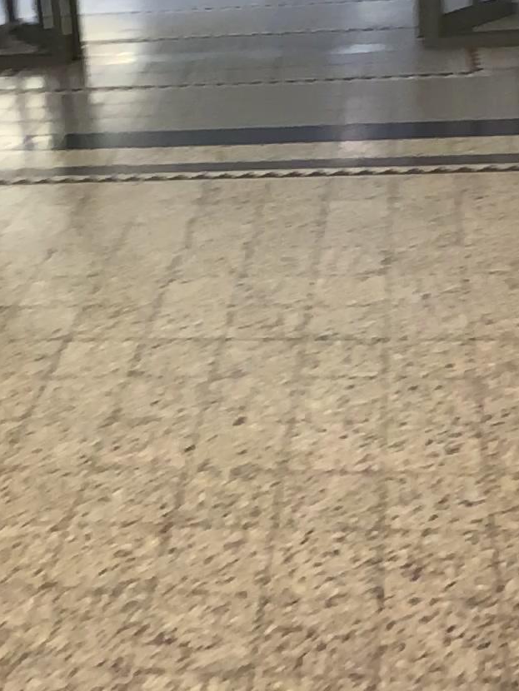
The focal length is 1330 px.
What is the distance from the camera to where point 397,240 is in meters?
3.83

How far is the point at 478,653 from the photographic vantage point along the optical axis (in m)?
2.25

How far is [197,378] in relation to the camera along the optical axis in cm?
316

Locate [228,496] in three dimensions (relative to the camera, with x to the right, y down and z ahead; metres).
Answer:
(-0.06, 0.30, 2.71)

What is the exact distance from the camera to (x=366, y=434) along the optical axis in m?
2.89

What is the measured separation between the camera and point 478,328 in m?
3.31

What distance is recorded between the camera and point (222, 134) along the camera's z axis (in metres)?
4.81

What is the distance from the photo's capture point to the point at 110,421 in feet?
9.84

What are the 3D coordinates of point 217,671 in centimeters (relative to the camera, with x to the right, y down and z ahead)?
(-7, 52, 225)

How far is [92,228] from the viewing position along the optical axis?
160 inches

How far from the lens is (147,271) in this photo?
12.3ft
